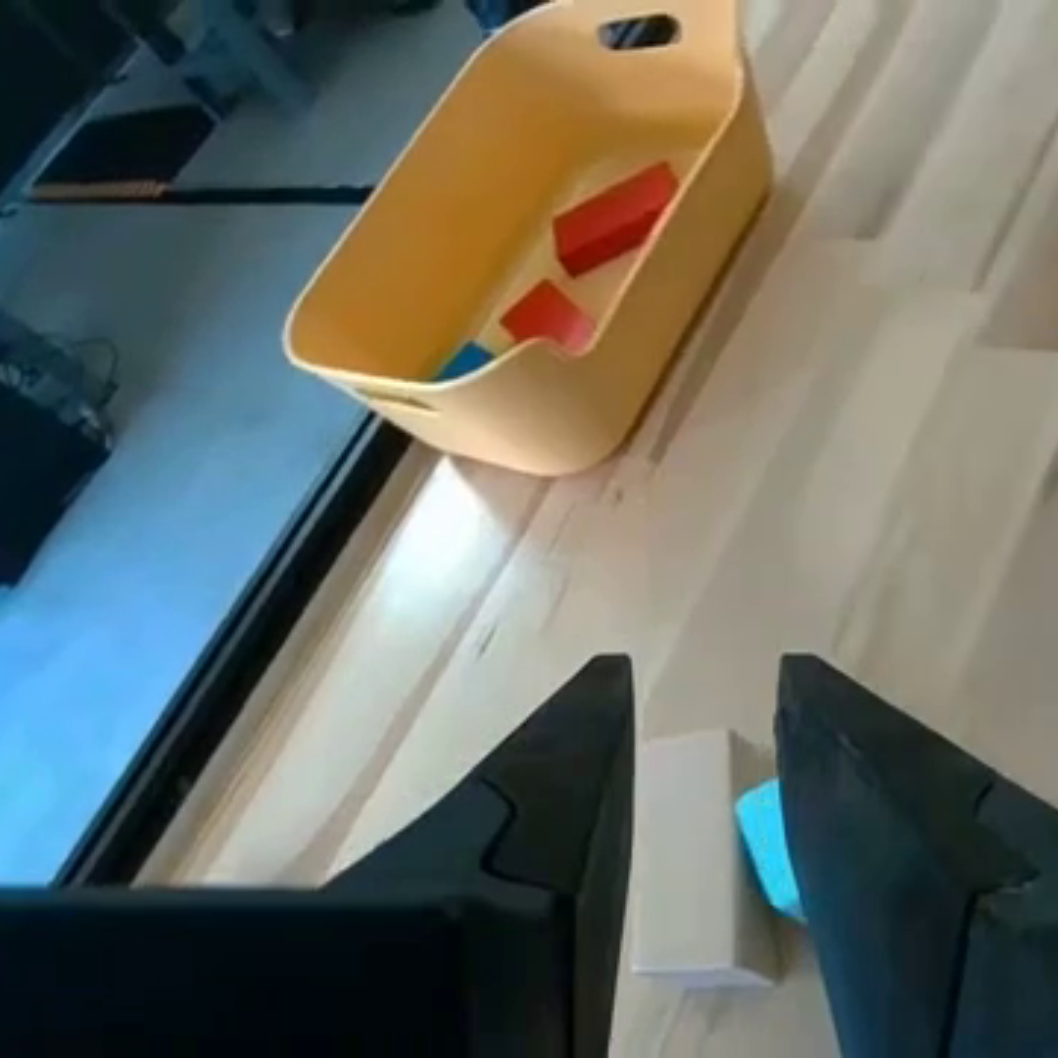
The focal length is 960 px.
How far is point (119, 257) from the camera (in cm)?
328.8
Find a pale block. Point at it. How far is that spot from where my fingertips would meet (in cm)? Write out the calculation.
Where the fingertips would meet: at (714, 703), depth ~ 11.0 cm
Pale block: at (692, 865), depth ~ 24.0 cm
Ahead = object depth - fingertip depth = 24.0 - 11.0 = 13.0 cm
Right of the fingertips ~ 0.7 cm
Down from the fingertips ~ 6.4 cm
Total distance = sqrt(ahead**2 + right**2 + down**2) = sqrt(13.0**2 + 0.7**2 + 6.4**2) = 14.5 cm
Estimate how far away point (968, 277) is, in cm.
33.2
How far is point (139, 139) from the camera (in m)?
3.644
